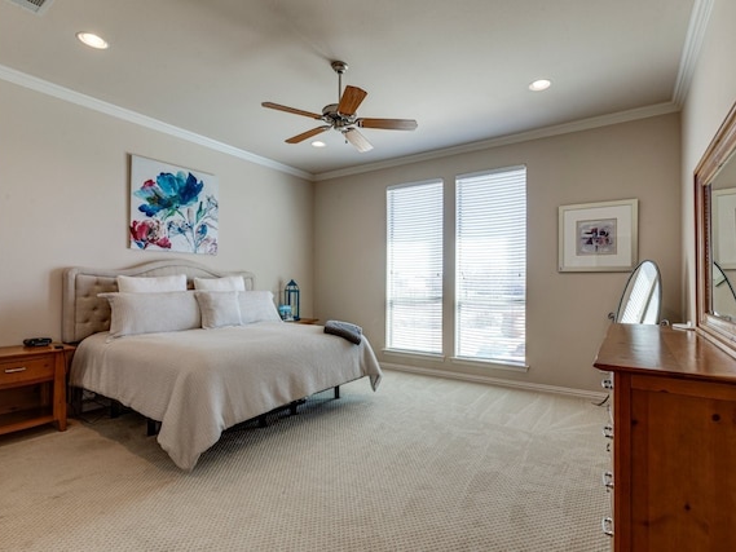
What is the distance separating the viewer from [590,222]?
3.73m

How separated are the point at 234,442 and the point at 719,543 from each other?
2.68 meters

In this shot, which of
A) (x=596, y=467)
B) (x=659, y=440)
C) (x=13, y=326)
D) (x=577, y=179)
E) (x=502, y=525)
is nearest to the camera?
(x=659, y=440)

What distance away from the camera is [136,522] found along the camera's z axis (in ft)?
6.33

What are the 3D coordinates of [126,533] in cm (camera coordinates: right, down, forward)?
(-111, 119, 185)

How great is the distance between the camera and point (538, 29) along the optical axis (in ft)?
7.85

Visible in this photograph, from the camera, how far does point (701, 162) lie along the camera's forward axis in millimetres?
1985

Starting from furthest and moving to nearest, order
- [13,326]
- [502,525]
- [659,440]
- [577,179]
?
[577,179]
[13,326]
[502,525]
[659,440]

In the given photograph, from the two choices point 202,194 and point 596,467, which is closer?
point 596,467

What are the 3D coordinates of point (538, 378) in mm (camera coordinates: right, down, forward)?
(1804, 1078, 4035)

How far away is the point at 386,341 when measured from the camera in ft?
17.1

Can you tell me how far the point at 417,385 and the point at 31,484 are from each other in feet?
10.3

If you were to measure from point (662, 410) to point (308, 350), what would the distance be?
2452mm

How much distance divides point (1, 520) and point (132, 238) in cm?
253

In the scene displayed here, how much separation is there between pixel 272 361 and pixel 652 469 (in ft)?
7.62

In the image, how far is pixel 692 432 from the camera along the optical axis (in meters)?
1.05

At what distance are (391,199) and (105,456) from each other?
3.95m

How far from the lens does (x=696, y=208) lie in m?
2.15

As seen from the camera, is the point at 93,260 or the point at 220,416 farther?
the point at 93,260

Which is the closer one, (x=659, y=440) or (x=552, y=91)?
(x=659, y=440)

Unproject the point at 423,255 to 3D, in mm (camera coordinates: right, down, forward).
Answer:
(713, -261, 4919)

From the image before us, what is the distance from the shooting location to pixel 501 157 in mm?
4299

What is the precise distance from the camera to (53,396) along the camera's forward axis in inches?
122
